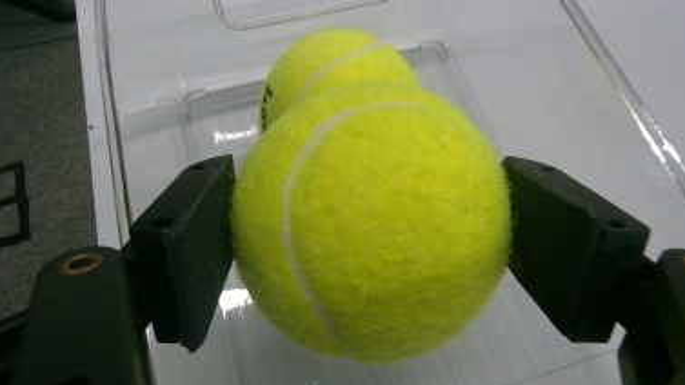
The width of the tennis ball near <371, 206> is 7cm.
